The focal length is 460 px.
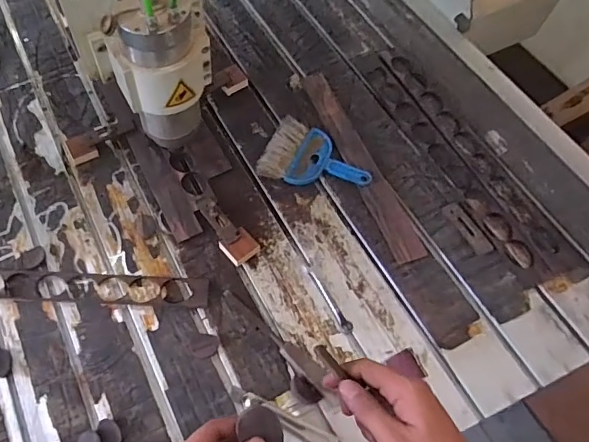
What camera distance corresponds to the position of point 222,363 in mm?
678

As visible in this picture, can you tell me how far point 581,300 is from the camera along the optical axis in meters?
0.81

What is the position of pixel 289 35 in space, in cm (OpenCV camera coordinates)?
(-2.0, -39.6, 100.2)

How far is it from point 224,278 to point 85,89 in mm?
496

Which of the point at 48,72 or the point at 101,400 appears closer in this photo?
the point at 101,400

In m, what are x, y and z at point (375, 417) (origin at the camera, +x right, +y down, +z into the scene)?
(0.061, 0.158, 0.383)

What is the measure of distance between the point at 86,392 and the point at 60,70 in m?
0.66

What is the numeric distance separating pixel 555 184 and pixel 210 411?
0.69m

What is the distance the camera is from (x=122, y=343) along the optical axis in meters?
0.67

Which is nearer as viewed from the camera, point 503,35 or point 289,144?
point 289,144

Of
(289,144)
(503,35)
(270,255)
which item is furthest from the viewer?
(503,35)

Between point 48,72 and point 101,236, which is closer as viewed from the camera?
point 101,236

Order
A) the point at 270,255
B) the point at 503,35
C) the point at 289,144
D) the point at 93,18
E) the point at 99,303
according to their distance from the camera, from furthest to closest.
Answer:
the point at 503,35
the point at 289,144
the point at 270,255
the point at 99,303
the point at 93,18

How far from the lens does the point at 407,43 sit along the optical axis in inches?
40.63

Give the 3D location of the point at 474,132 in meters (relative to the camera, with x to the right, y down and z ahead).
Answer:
(0.314, -0.160, 0.923)

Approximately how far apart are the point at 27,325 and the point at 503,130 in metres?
0.90

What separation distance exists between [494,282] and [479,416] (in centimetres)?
20.7

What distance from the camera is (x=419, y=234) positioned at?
81.3cm

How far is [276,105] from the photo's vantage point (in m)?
0.92

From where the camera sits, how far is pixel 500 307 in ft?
2.56

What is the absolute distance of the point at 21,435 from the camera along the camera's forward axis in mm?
588

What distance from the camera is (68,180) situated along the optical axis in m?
0.78

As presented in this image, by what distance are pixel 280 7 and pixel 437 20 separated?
1.081 feet
